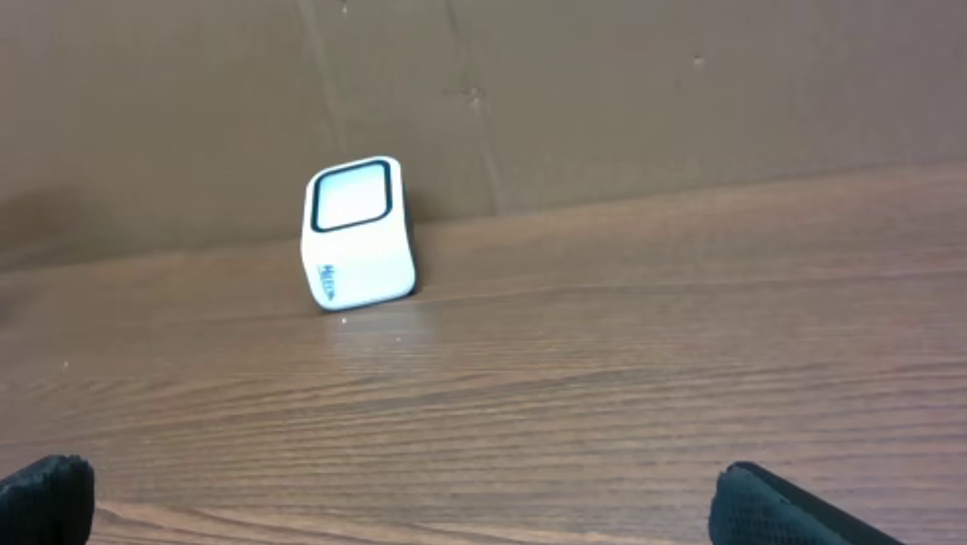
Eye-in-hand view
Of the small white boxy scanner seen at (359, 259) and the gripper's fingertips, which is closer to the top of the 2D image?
the small white boxy scanner seen at (359, 259)
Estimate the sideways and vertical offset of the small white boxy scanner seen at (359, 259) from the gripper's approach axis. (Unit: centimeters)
left by 4.0 centimeters and down by 15.4 centimeters
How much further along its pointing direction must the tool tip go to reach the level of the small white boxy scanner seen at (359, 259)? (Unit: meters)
about 0.410 meters
